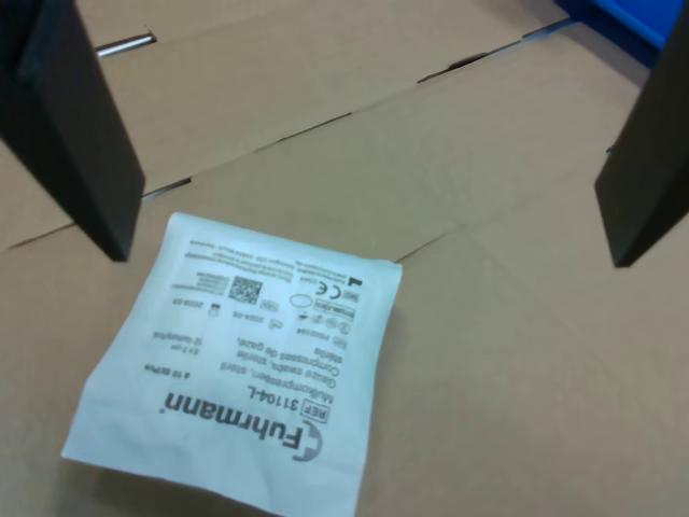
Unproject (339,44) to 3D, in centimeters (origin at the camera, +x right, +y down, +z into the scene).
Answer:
(-0.4, -10.4, 32.6)

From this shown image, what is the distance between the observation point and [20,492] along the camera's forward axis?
175mm

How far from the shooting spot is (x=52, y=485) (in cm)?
17.8

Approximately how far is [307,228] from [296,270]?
0.055 meters

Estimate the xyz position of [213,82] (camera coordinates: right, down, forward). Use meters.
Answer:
(-0.059, -0.077, 0.292)

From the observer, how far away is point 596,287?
26.0cm

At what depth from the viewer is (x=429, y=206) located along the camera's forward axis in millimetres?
270

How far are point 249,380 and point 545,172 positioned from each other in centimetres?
18.0

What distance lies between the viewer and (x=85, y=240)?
228 mm

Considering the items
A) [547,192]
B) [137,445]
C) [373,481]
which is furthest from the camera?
[547,192]

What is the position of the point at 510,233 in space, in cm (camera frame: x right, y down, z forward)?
(6.6, -1.0, 27.0)

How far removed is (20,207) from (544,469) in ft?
0.638

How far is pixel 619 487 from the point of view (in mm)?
211

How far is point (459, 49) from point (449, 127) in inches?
2.48

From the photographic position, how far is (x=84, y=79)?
3.78 inches

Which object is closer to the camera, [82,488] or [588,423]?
[82,488]

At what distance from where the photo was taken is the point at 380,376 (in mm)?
219

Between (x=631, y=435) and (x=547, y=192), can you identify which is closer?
(x=631, y=435)

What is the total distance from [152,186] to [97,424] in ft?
0.367

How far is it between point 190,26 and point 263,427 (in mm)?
215

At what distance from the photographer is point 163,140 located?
0.265m

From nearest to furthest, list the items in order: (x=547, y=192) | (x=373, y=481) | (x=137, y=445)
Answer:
1. (x=137, y=445)
2. (x=373, y=481)
3. (x=547, y=192)

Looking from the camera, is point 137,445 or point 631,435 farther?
point 631,435
